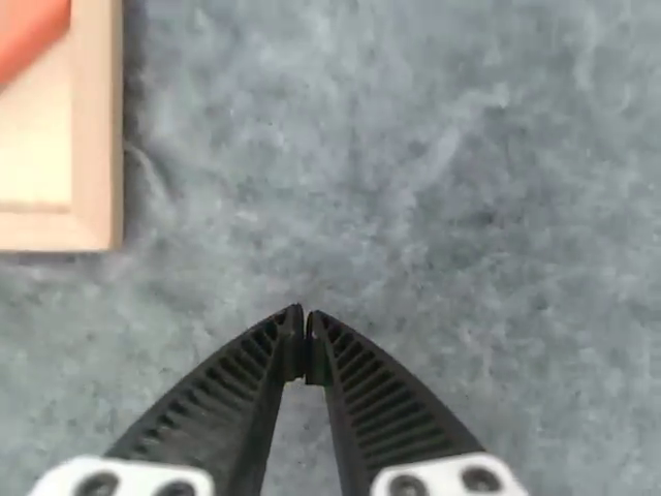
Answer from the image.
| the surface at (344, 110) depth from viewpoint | 14 cm |
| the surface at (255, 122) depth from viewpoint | 13 cm |
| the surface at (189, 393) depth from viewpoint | 9 cm |
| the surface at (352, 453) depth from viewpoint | 8 cm |
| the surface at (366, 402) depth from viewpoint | 9 cm |
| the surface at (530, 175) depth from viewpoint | 14 cm |
